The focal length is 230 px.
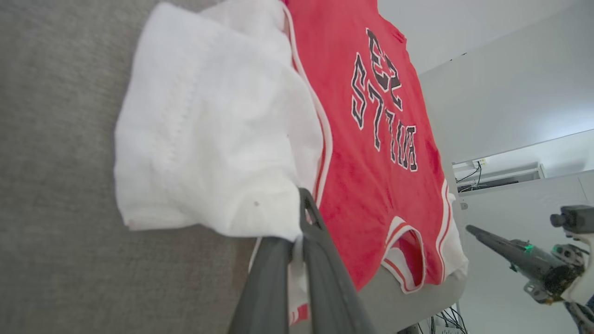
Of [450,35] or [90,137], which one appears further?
[450,35]

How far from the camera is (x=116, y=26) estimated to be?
0.308ft

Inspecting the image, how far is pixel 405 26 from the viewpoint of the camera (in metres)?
0.57

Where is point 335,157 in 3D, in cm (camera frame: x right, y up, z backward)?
(2.9, 0.3, -16.4)

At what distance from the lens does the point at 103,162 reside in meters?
0.09

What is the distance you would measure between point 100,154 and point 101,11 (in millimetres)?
61

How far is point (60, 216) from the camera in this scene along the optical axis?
0.246 feet

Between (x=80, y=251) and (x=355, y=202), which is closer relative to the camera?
(x=80, y=251)

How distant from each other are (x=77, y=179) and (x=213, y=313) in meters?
0.08

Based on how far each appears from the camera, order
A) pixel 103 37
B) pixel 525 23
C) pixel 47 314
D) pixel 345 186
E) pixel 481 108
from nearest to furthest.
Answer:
pixel 47 314, pixel 103 37, pixel 345 186, pixel 525 23, pixel 481 108

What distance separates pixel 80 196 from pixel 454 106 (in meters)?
1.17

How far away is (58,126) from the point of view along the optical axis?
7.8 centimetres

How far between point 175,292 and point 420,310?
28.7 cm

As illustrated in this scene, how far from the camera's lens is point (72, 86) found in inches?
3.22

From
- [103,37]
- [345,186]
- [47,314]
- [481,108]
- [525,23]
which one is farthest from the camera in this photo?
[481,108]

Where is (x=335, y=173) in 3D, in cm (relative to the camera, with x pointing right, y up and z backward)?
(2.9, -0.9, -16.3)

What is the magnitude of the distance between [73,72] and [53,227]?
0.187ft

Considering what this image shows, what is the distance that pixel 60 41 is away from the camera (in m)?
0.08

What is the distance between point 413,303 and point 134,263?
0.28 metres

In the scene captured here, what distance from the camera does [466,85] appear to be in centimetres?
82.8

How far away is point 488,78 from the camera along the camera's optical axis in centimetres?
78.6

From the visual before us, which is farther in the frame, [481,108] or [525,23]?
[481,108]

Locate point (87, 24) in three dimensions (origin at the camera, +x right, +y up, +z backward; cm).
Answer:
(-8.4, 5.5, -8.7)
